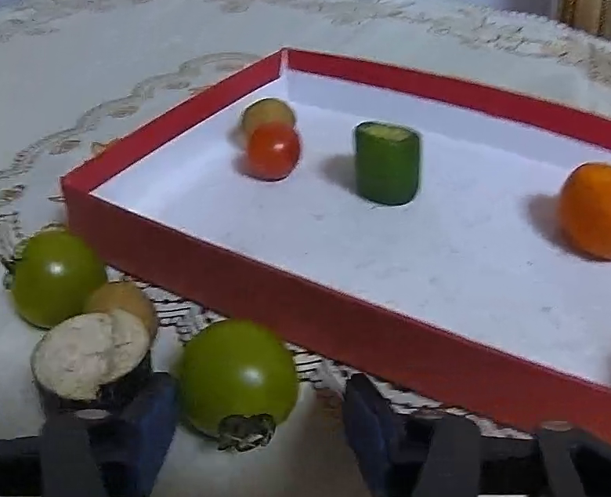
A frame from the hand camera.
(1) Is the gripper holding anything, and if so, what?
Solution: It doesn't appear to be holding anything
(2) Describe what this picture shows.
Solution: A shallow red-edged box with a white inside sits on a patterned tablecloth, with small fruits or vegetables in it and beside it, and dark gripper fingers at the bottom edge.
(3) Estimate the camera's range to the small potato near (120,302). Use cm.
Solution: 17.1 cm.
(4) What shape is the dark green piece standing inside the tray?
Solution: A short cylinder
